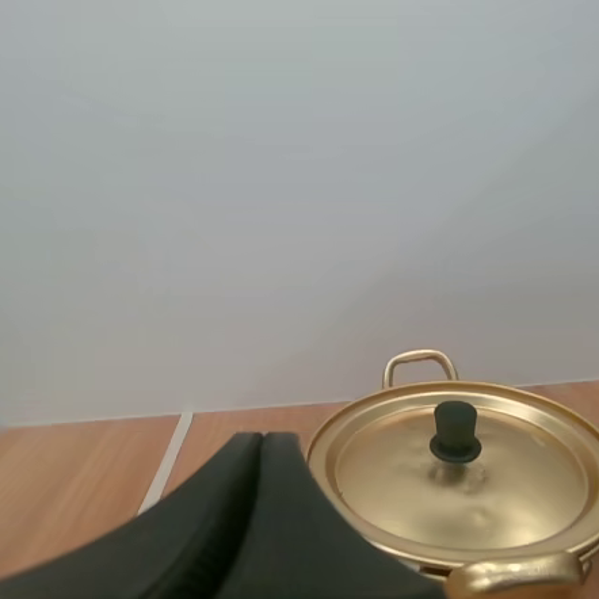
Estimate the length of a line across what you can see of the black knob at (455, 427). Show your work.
Physical size ≈ 3.3 cm
Edges: (455, 401), (455, 464)
Apparent size = 464 - 401 = 63 px
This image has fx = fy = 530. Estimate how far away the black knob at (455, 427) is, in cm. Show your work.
Distance from the camera = focal length · physical size / apparent size = 530 · 3.3 / 63 = 27.8 cm
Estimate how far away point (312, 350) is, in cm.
49.5
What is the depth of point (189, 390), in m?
0.51
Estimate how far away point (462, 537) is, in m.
0.24
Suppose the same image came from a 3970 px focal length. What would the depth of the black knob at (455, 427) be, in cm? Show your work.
Distance from the camera = focal length · physical size / apparent size = 3970 · 3.3 / 63 = 208.0 cm
